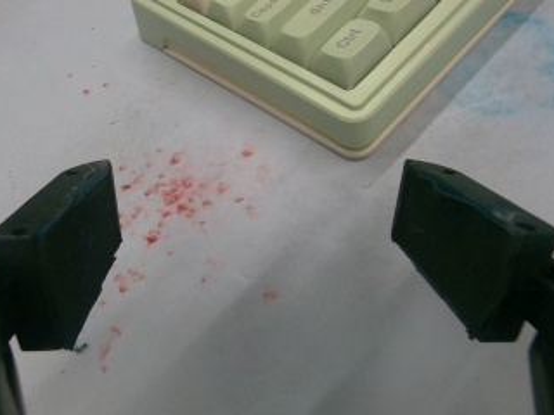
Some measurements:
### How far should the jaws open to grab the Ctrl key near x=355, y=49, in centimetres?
2.3 centimetres.

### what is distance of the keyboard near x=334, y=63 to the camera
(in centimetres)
12.1 centimetres.

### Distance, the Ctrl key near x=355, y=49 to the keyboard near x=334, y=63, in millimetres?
7 millimetres.

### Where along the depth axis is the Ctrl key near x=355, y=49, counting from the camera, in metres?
0.119 metres.

